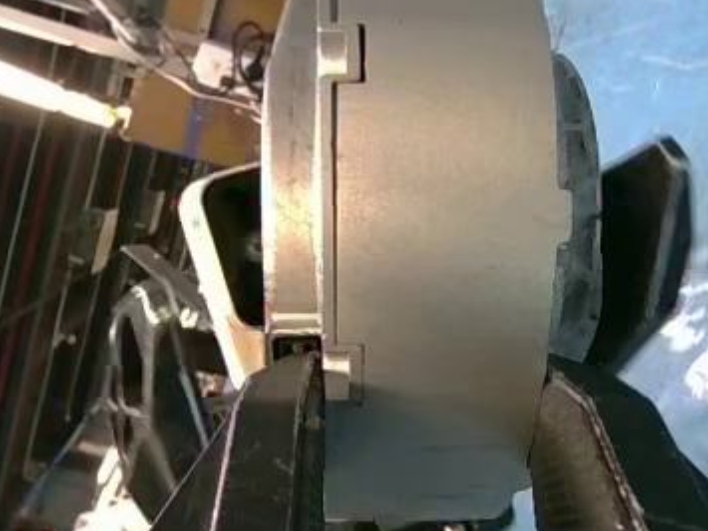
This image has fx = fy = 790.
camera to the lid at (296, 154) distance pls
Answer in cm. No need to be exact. 10 cm
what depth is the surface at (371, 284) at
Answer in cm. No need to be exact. 8 cm
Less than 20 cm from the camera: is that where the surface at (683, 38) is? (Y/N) N
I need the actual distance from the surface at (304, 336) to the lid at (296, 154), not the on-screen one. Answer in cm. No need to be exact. 2 cm
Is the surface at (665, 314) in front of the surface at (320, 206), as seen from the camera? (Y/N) N
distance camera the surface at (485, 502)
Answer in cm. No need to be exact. 10 cm
